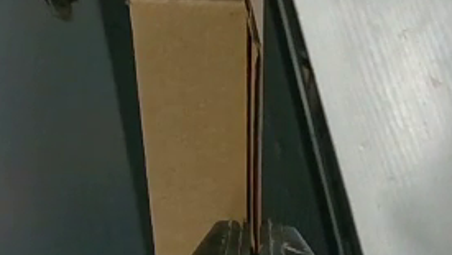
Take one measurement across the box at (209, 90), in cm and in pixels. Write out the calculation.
Actual size ≈ 2.6 cm
Opposite edges: (139, 88), (260, 92)
Size in pixels = √((260 - 139)² + (92 - 88)²) = 121 px
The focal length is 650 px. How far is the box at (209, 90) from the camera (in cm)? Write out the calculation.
Distance = focal length · actual size / size in pixels = 650 · 2.6 / 121 = 14.0 cm
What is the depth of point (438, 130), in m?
0.350
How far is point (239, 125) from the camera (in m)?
0.139
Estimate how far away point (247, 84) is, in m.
0.135
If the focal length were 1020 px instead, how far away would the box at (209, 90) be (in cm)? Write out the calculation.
Distance = focal length · actual size / size in pixels = 1020 · 2.6 / 121 = 21.9 cm
